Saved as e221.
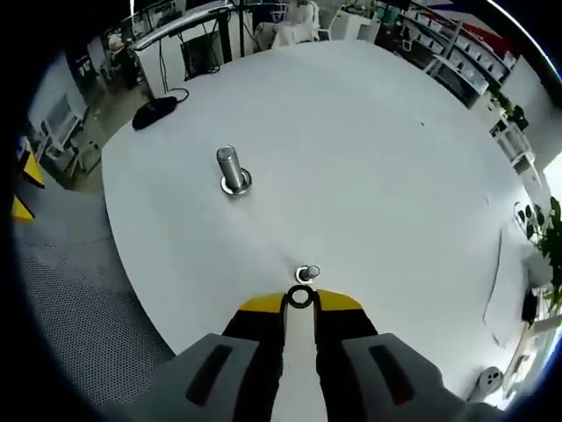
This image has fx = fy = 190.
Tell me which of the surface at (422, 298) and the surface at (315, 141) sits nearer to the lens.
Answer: surface at (422, 298)
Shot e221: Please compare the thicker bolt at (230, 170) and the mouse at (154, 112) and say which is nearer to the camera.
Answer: thicker bolt
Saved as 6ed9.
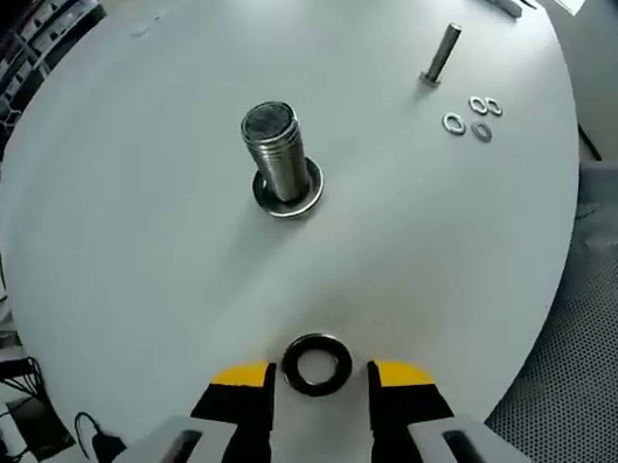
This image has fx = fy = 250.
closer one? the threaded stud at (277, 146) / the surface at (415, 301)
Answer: threaded stud at (277, 146)
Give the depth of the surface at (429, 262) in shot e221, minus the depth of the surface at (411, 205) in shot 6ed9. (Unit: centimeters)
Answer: 6.2
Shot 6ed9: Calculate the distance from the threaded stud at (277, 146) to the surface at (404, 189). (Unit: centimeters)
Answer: 8.9
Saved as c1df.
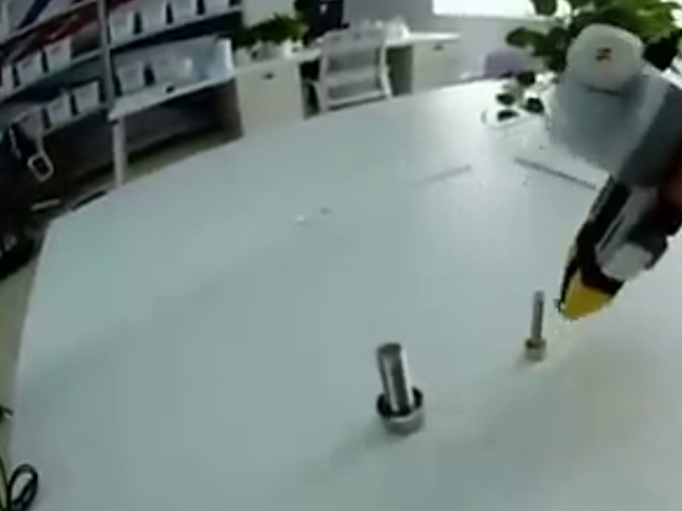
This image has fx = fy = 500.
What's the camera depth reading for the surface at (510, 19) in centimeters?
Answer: 364.0
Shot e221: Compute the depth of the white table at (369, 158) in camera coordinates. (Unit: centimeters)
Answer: 25.2
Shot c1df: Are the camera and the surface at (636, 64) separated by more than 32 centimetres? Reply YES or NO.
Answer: NO
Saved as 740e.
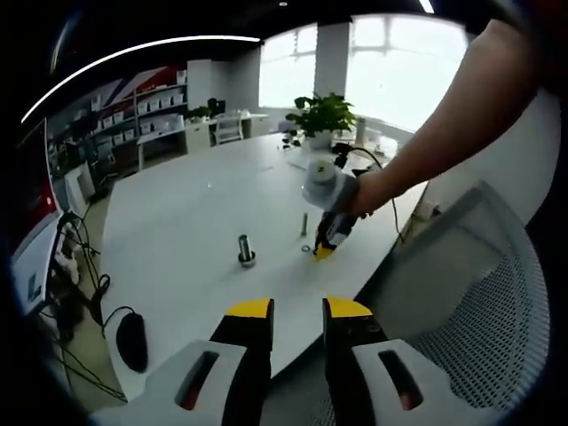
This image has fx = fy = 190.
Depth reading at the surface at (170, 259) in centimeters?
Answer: 34.9
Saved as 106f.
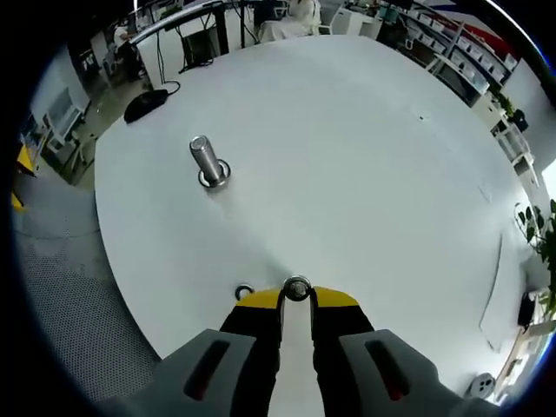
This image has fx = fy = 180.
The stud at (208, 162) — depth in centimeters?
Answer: 15.2
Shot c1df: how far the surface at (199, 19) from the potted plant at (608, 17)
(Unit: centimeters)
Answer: 534.8
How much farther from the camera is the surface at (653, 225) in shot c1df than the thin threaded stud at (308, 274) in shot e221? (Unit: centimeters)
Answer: 6.8
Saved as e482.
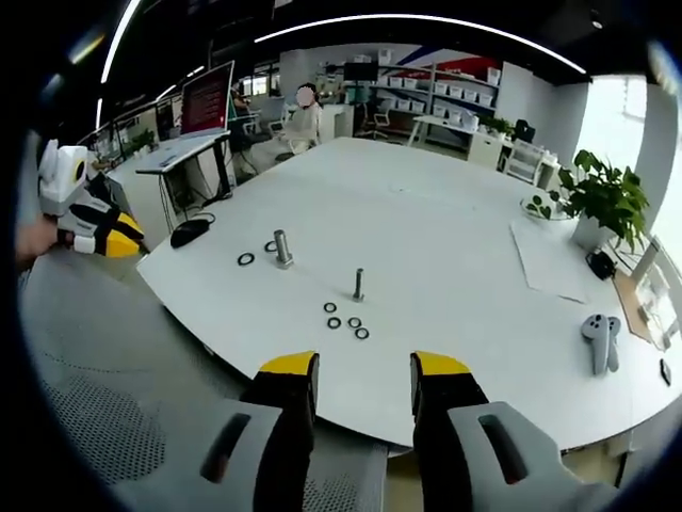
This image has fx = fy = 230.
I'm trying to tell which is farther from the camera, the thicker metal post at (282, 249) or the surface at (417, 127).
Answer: surface at (417, 127)
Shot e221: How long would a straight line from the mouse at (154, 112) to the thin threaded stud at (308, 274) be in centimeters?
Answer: 40.0
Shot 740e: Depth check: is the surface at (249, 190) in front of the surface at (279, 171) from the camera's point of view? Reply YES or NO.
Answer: YES
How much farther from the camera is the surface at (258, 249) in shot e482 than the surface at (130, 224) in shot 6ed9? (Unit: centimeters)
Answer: 27.2
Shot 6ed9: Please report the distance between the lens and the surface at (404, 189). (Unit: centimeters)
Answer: 13.6
